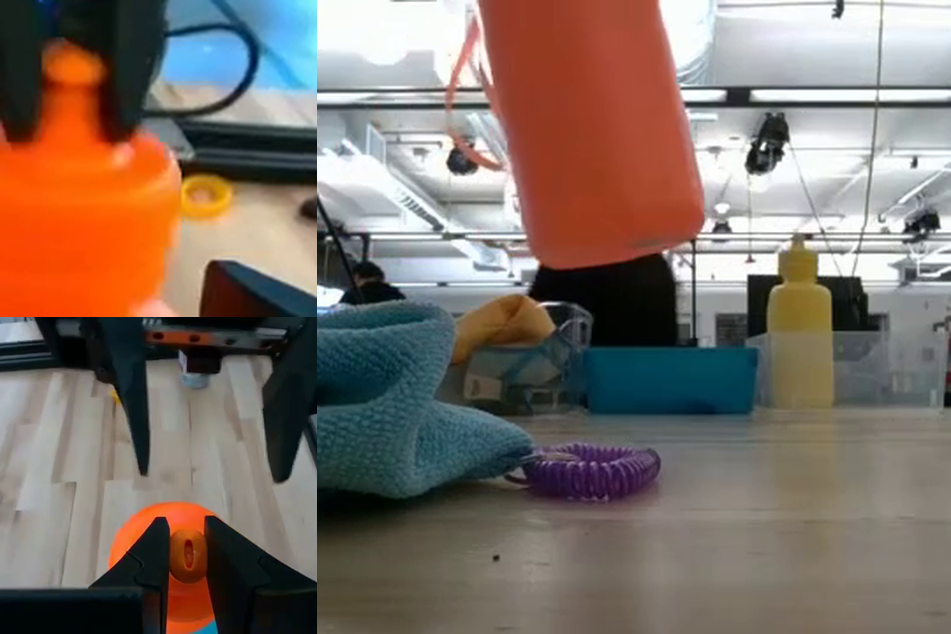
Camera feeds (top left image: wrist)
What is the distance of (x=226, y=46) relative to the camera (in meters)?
3.220

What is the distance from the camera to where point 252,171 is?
2.188 ft

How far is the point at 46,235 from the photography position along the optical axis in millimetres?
125

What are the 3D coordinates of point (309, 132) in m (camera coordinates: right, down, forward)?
(0.136, -0.024, 0.746)

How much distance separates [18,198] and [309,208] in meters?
0.545

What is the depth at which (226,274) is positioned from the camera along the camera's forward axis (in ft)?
0.352

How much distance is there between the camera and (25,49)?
12.7 cm

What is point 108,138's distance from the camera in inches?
5.31

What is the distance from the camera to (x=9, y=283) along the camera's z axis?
0.128 m

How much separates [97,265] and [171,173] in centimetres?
2.3

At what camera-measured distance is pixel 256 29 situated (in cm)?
345.6

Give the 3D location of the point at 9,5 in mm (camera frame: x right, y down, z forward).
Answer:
(-26, -28, 127)

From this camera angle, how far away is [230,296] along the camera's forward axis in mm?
105

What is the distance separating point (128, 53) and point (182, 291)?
0.404 metres

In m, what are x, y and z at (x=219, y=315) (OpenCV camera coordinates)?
(0.008, 0.023, 0.108)

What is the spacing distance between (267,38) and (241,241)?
2896 millimetres
